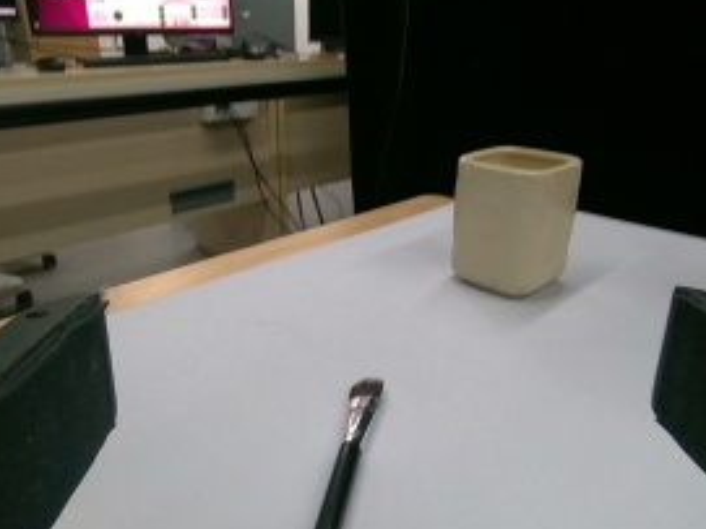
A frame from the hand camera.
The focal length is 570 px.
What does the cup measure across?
95 mm wide.

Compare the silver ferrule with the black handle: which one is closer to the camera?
The black handle, by the look of it.

